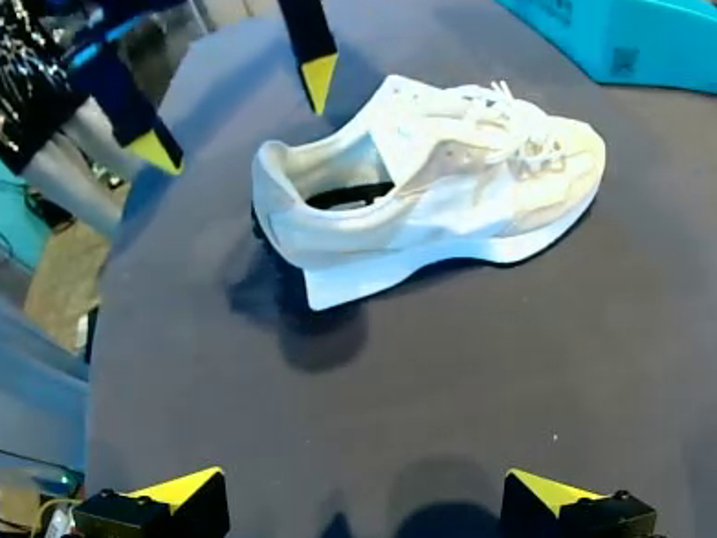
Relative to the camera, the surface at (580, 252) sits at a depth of 27.8 cm.
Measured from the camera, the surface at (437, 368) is 25.3 cm away.
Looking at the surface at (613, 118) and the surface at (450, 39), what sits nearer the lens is the surface at (613, 118).
